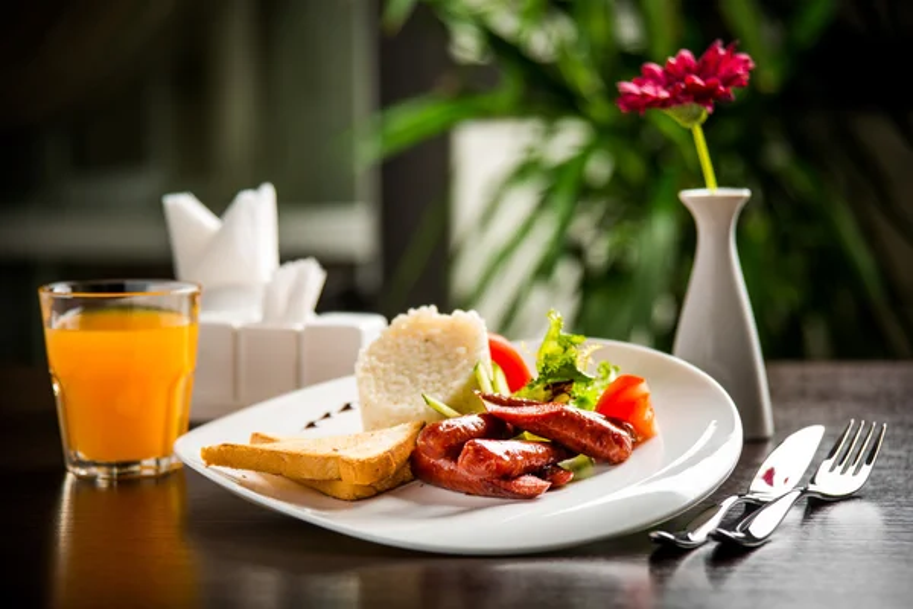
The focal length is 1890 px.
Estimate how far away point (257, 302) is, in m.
1.194
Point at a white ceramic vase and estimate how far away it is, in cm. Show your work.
Position in the image: (722, 311)
Edge pixels: (703, 189), (749, 439)
Size in pixels = sqrt((749 - 703)**2 + (439 - 189)**2) = 254 px
True size ~ 14.6 cm
Distance = focal length * true size / size in pixels = 1890 * 14.6 / 254 = 108.6 cm
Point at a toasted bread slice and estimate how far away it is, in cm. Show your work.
Position in the image: (324, 455)
Edge pixels: (204, 462), (414, 448)
Size in pixels = sqrt((414 - 204)**2 + (462 - 448)**2) = 210 px
True size ~ 10.0 cm
Distance = focal length * true size / size in pixels = 1890 * 10.0 / 210 = 90.0 cm
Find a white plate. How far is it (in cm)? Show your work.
Position in the image: (504, 522)
Edge pixels: (194, 468), (737, 459)
Size in pixels = sqrt((737 - 194)**2 + (468 - 459)**2) = 543 px
True size ~ 25.4 cm
Distance = focal length * true size / size in pixels = 1890 * 25.4 / 543 = 88.4 cm
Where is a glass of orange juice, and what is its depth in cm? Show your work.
Position in the image: (120, 372)
Edge pixels: (119, 280), (122, 477)
Size in pixels = sqrt((122 - 119)**2 + (477 - 280)**2) = 197 px
True size ~ 10.5 cm
Distance = focal length * true size / size in pixels = 1890 * 10.5 / 197 = 100.7 cm
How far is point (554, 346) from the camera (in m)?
1.009
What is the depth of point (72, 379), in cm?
101.2
